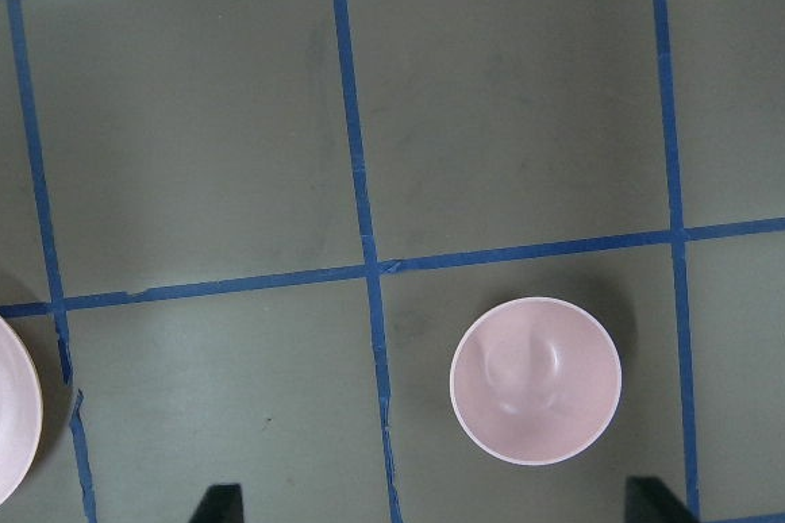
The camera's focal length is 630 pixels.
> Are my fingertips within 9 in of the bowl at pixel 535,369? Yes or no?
no
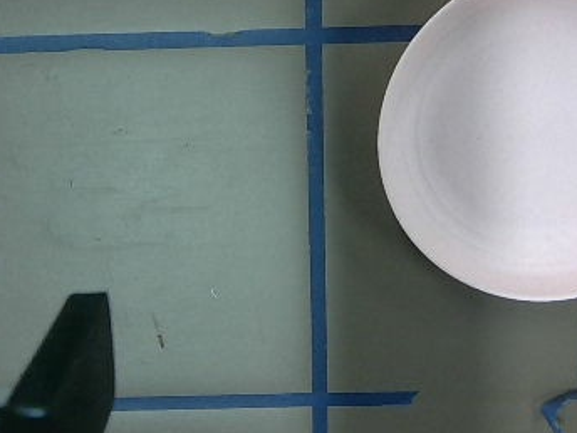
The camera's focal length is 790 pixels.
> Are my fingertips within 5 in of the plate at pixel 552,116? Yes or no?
no
